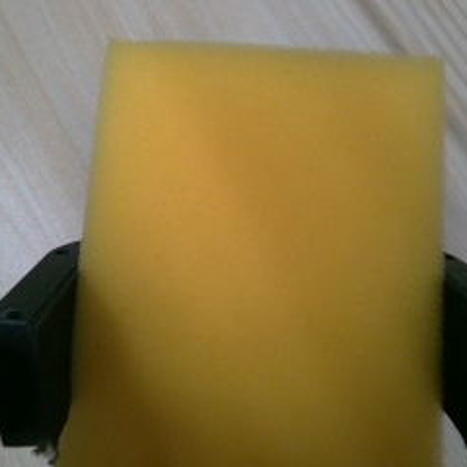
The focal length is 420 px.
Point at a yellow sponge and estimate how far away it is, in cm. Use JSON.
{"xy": [306, 339], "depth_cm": 7.4}
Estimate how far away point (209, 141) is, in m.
0.076
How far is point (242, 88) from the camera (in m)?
0.077
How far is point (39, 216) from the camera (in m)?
0.140
